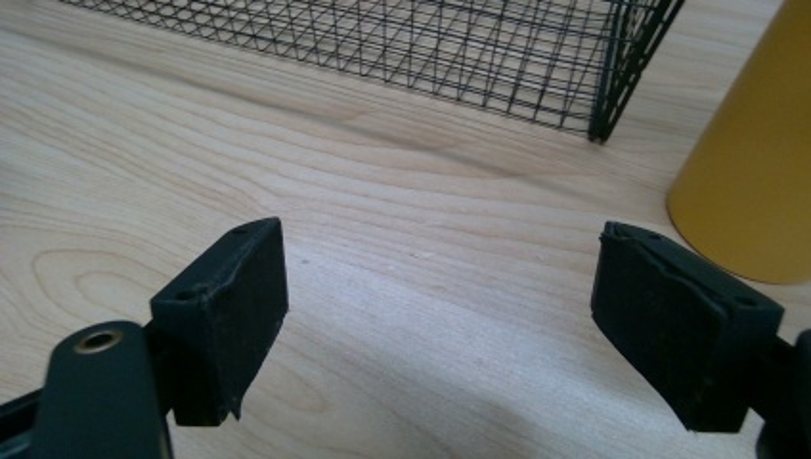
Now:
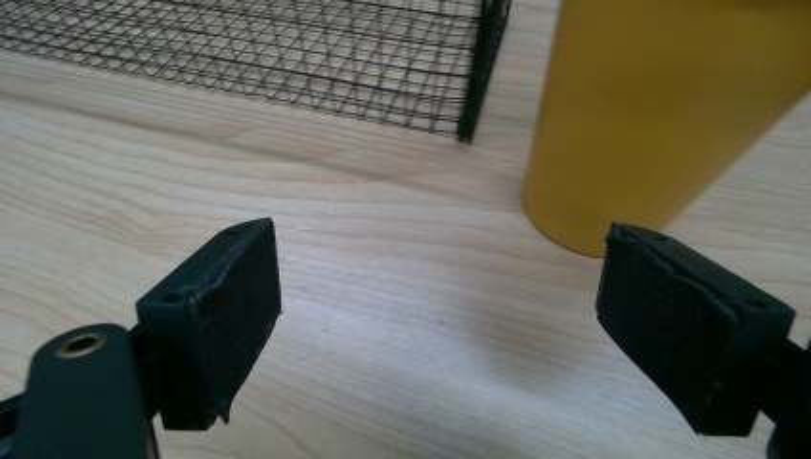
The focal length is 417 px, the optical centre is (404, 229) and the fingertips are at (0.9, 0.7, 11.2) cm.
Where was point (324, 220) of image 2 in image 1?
[456, 216]
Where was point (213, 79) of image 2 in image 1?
[324, 57]
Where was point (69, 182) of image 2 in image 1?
[190, 156]
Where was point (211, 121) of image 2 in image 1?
[325, 101]
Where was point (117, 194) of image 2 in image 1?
[238, 171]
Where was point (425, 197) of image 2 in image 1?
[561, 200]
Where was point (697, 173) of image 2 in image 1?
out of view
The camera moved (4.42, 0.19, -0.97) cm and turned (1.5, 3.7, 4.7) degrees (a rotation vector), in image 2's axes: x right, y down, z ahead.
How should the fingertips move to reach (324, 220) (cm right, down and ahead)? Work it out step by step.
Match in image 1: (456, 216)
Lens distortion: small
Without the rotation = (456, 216) rotated by (-1.5, -3.7, -4.7) degrees = (428, 224)
Parallax in x = 428 − 324 = 104 px
Pixels from centre = 428 − 404 = 24 px
Depth = (focal length × move right − pixels from centre × move ahead) ÷ parallax = (417 × 4.42 − 24 × (-0.97)) ÷ 104 = (1843.14 − (-23.28)) ÷ 104 = 1866.42 ÷ 104 = 17.9 cm
Right of the camera = (x − centre x) × depth ÷ focal length = (324 − 404) × 17.9 ÷ 417 = -3.4 cm
Down from the camera = (y − centre y) × depth ÷ focal length = (220 − 229) × 17.9 ÷ 417 = -0.4 cm
From the fingertips = (right, down, depth) − fingertips = (-3.4, -0.4, 17.9) − (0.9, 0.7, 11.2) = (-4.3, -1.1, 6.7) cm
Between the fingers? no
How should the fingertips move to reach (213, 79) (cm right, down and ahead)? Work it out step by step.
Match in image 1: (324, 57)
Lens distortion: small
Without the rotation = (324, 57) rotated by (-1.5, -3.7, -4.7) degrees = (283, 75)
Parallax in x = 283 − 213 = 70 px
Pixels from centre = 283 − 404 = -121 px
Depth = (focal length × move right − pixels from centre × move ahead) ÷ parallax = (417 × 4.42 − (-121) × (-0.97)) ÷ 70 = (1843.14 − 117.37) ÷ 70 = 1725.77 ÷ 70 = 24.7 cm
Right of the camera = (x − centre x) × depth ÷ focal length = (213 − 404) × 24.7 ÷ 417 = -11.3 cm
Down from the camera = (y − centre y) × depth ÷ focal length = (79 − 229) × 24.7 ÷ 417 = -8.9 cm
From the fingertips = (right, down, depth) − fingertips = (-11.3, -8.9, 24.7) − (0.9, 0.7, 11.2) = (-12.2, -9.6, 13.5) cm
Between the fingers? no
